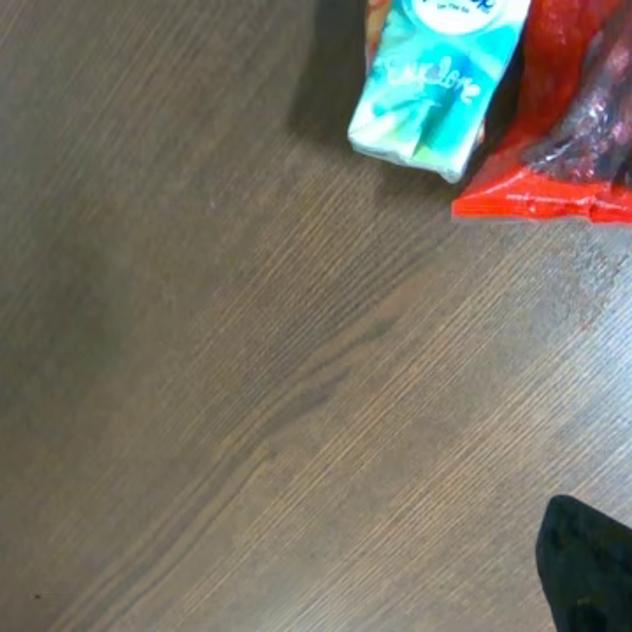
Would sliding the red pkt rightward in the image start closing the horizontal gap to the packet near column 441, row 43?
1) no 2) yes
1

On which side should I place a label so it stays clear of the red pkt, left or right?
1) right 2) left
2

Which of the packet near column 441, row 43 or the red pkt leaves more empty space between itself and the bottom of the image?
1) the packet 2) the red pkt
1

